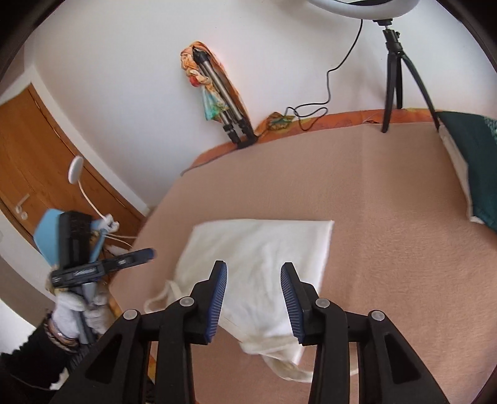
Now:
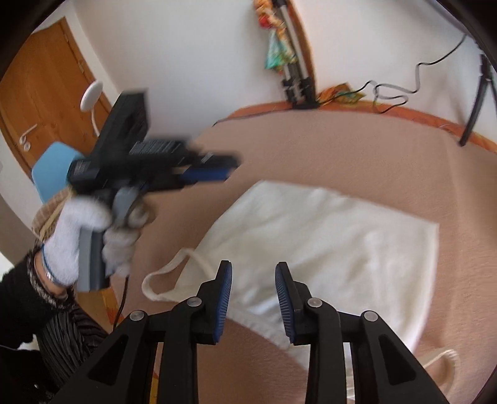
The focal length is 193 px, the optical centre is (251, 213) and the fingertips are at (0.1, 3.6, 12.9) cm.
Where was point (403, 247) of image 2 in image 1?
[293, 247]
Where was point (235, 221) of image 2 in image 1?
[191, 255]
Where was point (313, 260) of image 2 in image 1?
[232, 277]
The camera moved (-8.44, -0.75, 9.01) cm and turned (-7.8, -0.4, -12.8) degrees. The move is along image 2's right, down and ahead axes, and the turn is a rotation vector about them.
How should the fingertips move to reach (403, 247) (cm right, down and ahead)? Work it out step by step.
Same point in image 1: (293, 247)
Lens distortion: too large to triangulate
Estimated depth ≈ 12.0 cm
Right of the camera ≈ 12.7 cm
Down from the camera ≈ 2.8 cm
From the fingertips = (right, down, depth) − fingertips = (12.7, 2.8, 12.0) − (0.1, 3.6, 12.9) = (12.6, -0.8, -0.9) cm
Between the fingers? no
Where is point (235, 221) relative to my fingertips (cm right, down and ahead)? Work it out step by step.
Same point in image 1: (191, 255)
Lens distortion: too large to triangulate
Estimated depth ≈ 19.6 cm
Right of the camera = (x − centre x) × depth / focal length = (235 − 251) × 19.6 / 193 = -1.6 cm
Down from the camera = (y − centre y) × depth / focal length = (221 − 213) × 19.6 / 193 = 0.8 cm
From the fingertips = (right, down, depth) − fingertips = (-1.6, 0.8, 19.6) − (0.1, 3.6, 12.9) = (-1.7, -2.8, 6.7) cm
Between the fingers? no
